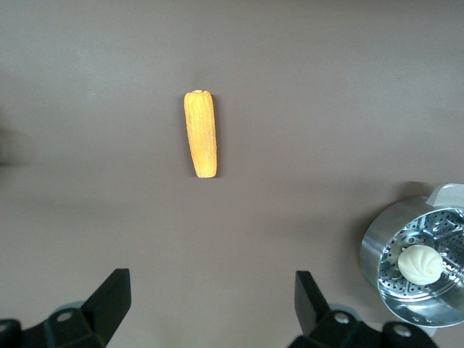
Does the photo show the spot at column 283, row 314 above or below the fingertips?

below

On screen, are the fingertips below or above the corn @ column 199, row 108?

below

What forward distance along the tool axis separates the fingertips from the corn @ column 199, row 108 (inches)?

13.0

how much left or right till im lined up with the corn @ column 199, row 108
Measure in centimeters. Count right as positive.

-4.5

